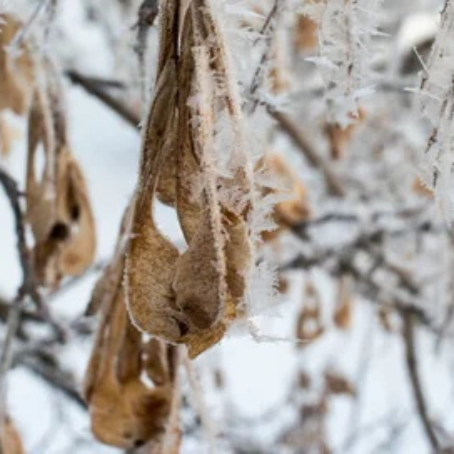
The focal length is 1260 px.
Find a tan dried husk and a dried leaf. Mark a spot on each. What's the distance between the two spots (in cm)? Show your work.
Tan dried husk: pixel (129, 371), depth ≈ 19.9 cm
Dried leaf: pixel (57, 202), depth ≈ 22.6 cm
Gap across the image ≈ 2.9 cm
Depth gap = 22.6 - 19.9 = 2.7 cm
Distance = √(gap across the image² + depth gap²) = √(2.9² + 2.7²) = 4.0 cm
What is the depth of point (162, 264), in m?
0.147
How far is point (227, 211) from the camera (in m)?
0.144
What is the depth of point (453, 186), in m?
0.161
